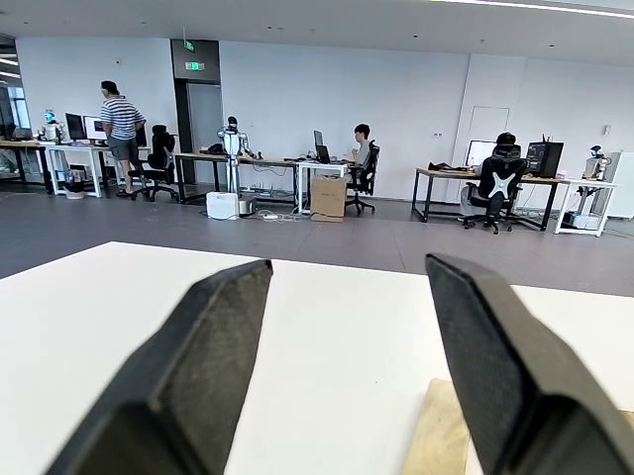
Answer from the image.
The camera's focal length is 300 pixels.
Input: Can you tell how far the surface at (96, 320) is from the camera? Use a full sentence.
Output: The distance between the lens and the surface at (96, 320) is 37.1cm.
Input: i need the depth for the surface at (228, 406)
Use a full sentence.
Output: The surface at (228, 406) has a depth from the camera of 6.8cm.
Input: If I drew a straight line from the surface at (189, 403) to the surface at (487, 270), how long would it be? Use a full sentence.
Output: distance from the surface at (189, 403) to the surface at (487, 270) is roughly 7.1cm
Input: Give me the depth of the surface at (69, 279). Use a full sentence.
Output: Along the camera's viewing axis, the surface at (69, 279) is 46.5cm out.
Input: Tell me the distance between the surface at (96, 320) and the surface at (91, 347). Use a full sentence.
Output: The estimated distance from the surface at (91, 347) to the surface at (96, 320) is 6.2cm.
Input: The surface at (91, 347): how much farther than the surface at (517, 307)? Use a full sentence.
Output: Subtracting the depth of the surface at (517, 307) from that of the surface at (91, 347) gives 25.9cm.
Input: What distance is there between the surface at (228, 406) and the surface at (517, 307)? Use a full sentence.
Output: As the crow flies, the surface at (228, 406) to the surface at (517, 307) is 6.7cm.
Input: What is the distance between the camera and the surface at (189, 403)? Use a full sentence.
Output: Along the camera's viewing axis, the surface at (189, 403) is 5.5cm out.
